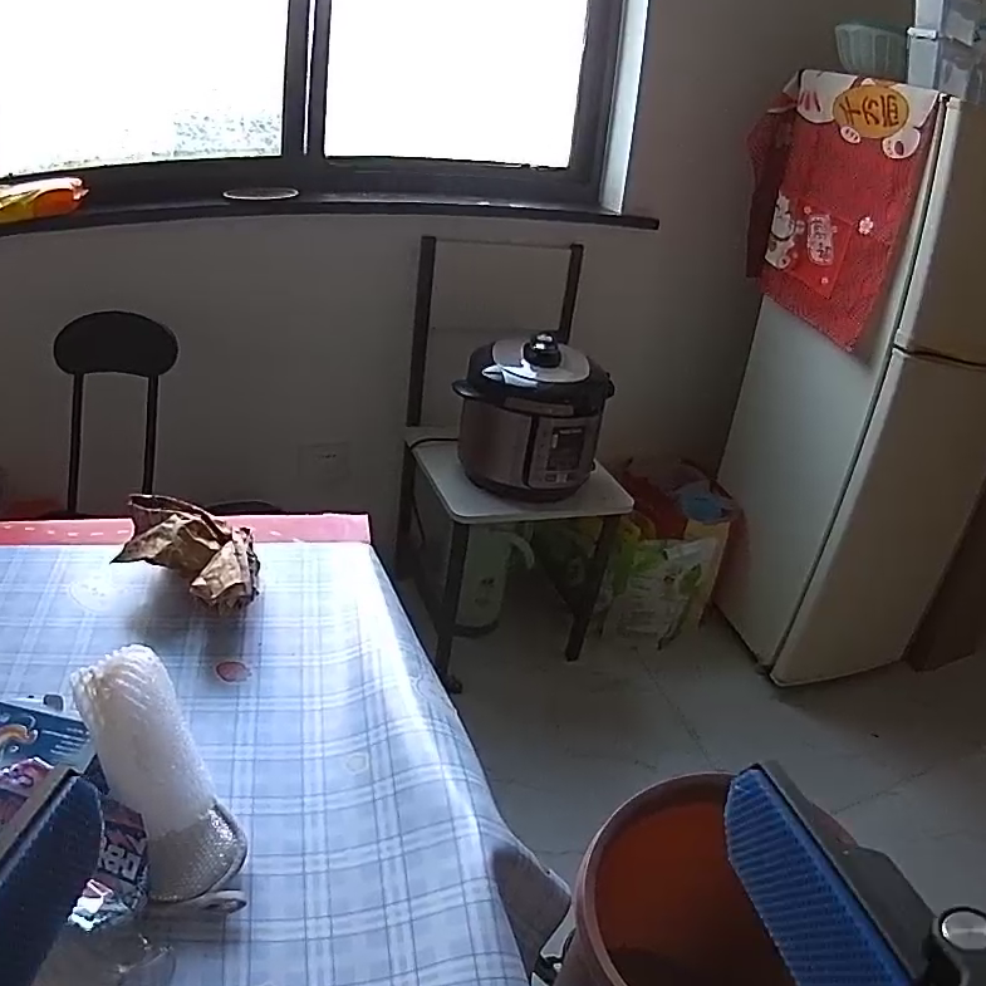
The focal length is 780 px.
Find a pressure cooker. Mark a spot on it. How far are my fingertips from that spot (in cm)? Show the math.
Where the fingertips would meet: at (412, 761), depth: about 12.9 cm
Pressure cooker: at (538, 430), depth: about 138.0 cm
Forward = object depth - fingertip depth = 138.0 - 12.9 = 125.1 cm
Right of the fingertips: about 23.9 cm
Down from the fingertips: about -25.0 cm
Total distance = sqrt(forward^2 + right^2 + down^2) = sqrt(125.1^2 + 23.9^2 + (-25.0)^2) = 129.8 cm
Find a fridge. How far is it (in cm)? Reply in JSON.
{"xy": [889, 367], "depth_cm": 125.1}
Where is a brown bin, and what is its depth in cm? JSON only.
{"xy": [682, 938], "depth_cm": 63.6}
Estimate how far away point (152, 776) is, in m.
0.444
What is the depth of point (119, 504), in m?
1.663
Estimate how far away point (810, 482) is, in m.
1.526
